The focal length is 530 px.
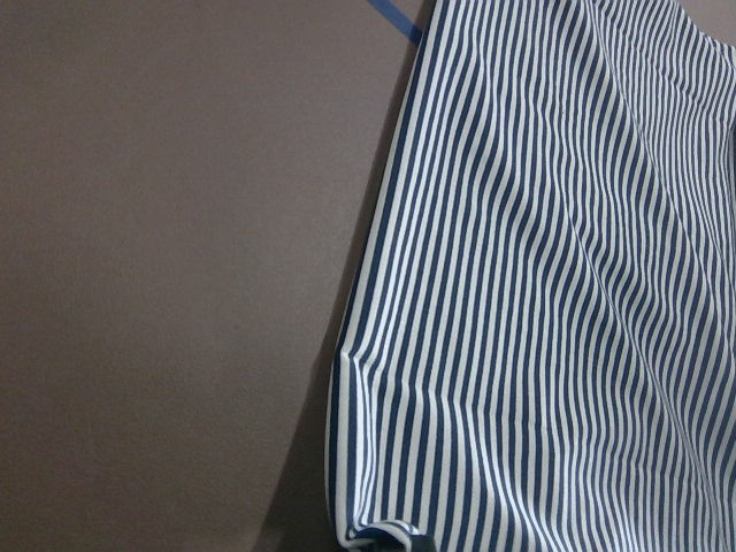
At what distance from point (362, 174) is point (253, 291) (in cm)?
6.8

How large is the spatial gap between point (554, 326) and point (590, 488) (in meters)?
0.071

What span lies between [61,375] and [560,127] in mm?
258

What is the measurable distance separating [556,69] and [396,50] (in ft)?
0.355

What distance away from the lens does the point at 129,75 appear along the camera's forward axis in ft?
0.569

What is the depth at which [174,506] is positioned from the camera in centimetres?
15.2

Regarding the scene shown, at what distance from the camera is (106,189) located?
0.531ft

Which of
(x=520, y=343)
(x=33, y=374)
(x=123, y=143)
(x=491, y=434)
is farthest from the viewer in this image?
(x=520, y=343)

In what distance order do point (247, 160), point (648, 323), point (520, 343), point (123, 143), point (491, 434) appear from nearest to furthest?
point (123, 143) → point (247, 160) → point (491, 434) → point (520, 343) → point (648, 323)

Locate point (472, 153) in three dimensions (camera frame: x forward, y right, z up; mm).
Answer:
(246, 48, 58)

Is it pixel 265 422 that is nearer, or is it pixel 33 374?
pixel 33 374

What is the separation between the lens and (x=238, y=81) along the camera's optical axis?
19.4cm

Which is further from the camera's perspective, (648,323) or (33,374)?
(648,323)

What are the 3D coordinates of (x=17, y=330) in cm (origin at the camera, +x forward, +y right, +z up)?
(14.2, -9.4, -1.4)

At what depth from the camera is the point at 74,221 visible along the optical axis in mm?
155

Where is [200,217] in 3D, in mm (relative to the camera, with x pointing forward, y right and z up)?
(175, -55, 20)

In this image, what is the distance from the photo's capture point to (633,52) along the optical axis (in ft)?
1.138

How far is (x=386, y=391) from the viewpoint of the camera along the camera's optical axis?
192mm

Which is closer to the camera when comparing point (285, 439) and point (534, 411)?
point (285, 439)

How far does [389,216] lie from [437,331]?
0.050 meters

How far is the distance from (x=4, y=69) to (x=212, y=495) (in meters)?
0.138

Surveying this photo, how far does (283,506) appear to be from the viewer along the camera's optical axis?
0.167 meters

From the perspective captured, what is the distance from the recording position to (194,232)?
17.3 cm
